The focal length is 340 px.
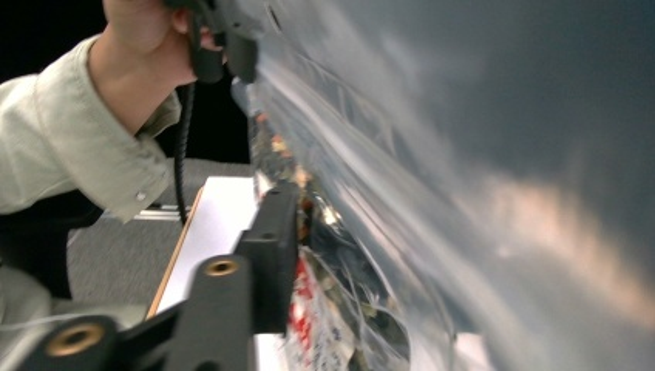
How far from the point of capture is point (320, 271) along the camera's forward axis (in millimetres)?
125

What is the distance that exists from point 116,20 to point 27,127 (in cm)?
14.9

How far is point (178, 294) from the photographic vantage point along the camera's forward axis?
35.6cm

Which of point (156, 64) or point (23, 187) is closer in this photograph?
point (156, 64)

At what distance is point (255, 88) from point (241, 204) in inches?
13.07

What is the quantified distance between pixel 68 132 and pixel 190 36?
0.153 m

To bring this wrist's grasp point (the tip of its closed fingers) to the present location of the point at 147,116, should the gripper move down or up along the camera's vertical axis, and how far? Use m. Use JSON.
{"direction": "up", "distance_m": 0.071}

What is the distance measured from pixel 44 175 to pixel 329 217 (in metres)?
0.332

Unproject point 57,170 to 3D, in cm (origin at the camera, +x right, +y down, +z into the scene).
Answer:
(-25.3, -1.4, 31.3)

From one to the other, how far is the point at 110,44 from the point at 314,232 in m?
0.249

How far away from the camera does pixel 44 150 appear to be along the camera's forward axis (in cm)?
30.2

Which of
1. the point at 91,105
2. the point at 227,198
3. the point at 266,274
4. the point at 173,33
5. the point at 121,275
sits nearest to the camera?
the point at 266,274

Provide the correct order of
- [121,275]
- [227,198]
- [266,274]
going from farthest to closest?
[121,275]
[227,198]
[266,274]

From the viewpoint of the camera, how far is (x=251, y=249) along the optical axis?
0.251ft

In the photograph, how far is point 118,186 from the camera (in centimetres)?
32.7

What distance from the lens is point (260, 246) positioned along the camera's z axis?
0.077 meters

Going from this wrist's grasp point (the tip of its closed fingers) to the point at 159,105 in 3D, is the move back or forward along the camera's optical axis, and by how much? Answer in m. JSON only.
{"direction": "forward", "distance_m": 0.207}

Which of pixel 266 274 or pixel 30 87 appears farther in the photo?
pixel 30 87

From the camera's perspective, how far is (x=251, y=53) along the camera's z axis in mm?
152

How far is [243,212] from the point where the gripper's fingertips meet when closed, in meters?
0.372

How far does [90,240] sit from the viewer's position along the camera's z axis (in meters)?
1.351

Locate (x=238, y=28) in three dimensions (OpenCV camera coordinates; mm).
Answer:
(-39, -69, 147)

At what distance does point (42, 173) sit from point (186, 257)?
161mm

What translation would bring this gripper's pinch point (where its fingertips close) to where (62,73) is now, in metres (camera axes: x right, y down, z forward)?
(-0.233, -0.101, 0.170)

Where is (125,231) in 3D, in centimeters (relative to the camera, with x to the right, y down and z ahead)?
(-84.3, 19.2, 140.0)

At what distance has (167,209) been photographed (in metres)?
1.508
